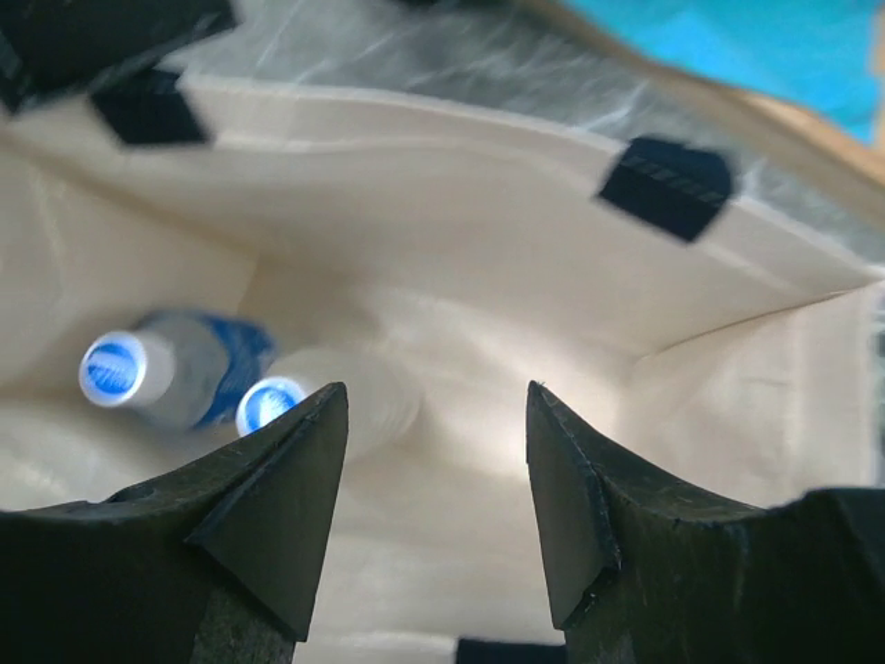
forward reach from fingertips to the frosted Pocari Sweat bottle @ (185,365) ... 6.9 cm
